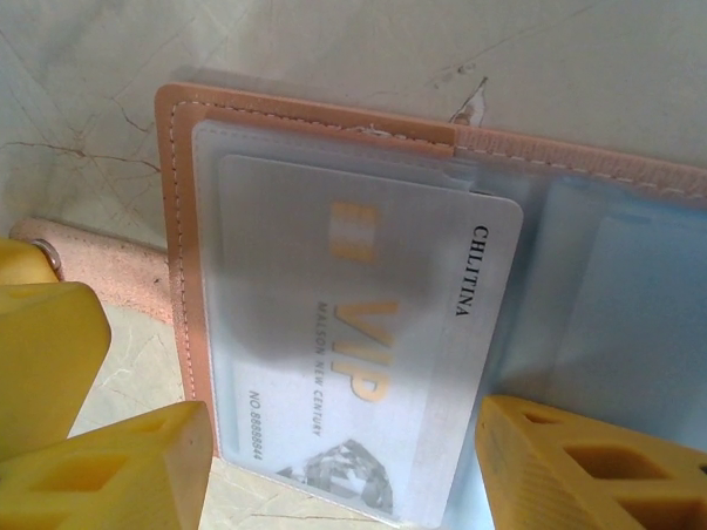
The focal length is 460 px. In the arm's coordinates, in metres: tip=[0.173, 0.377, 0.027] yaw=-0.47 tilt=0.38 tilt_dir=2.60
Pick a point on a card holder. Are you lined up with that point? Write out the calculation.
Card holder: at (183, 262)
Where the gripper would land: (358, 393)
Offset right in the picture ≈ -0.042 m
Offset up in the picture ≈ 0.026 m
Picture right, in the arm's axes = (cos(yaw), sin(yaw)) = (cos(-0.47), sin(-0.47)) = (0.892, -0.453)
Picture up, in the arm's axes = (-sin(yaw), cos(yaw)) = (0.453, 0.892)
Move = offset right * picture right + offset up * picture up = -0.042 * (0.892, -0.453) + 0.026 * (0.453, 0.892) = (-0.026, 0.042) m
New position = tip + move = (0.173, 0.377) + (-0.026, 0.042) = (0.147, 0.419) m
Length of the move = sqrt((-0.026)^2 + 0.042^2) = 0.049 m
Lined up (within 0.02 m)? 0.049 >= 0.02, so no
